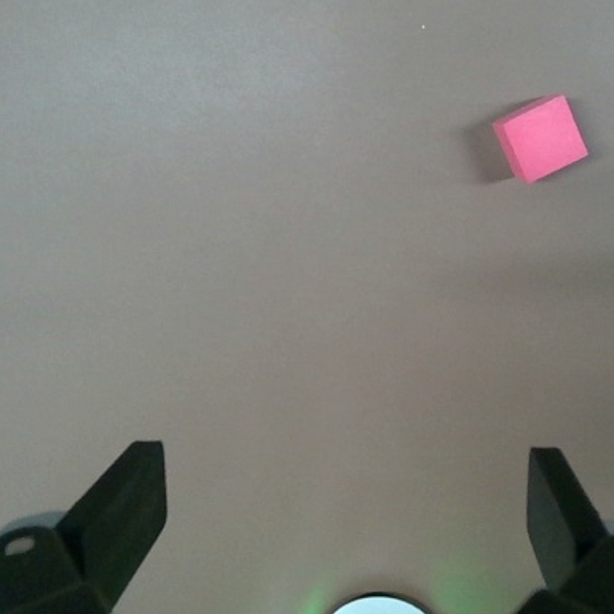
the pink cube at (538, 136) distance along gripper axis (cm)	40
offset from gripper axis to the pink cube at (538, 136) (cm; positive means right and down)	[14, -13]
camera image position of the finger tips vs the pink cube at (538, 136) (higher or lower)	lower
